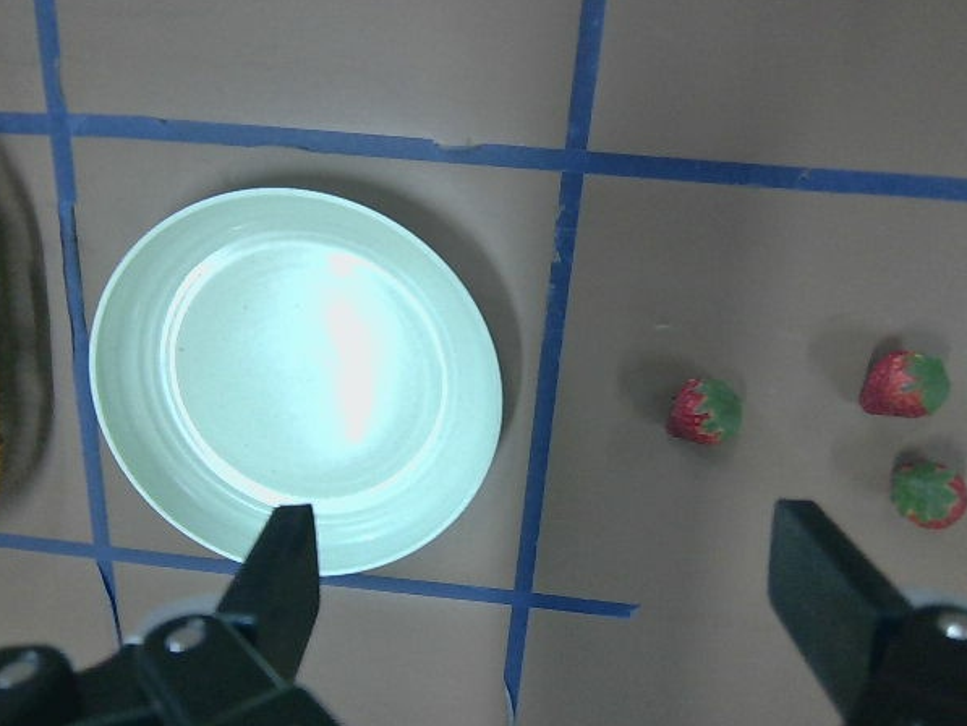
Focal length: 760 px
If you stood in front of the camera facing into its lens, which hand would be on the side of the strawberry at <907, 384>: left or right?
Left.
For someone behind the camera facing the same way, is the strawberry at <907, 384> on their left-hand side?
No.
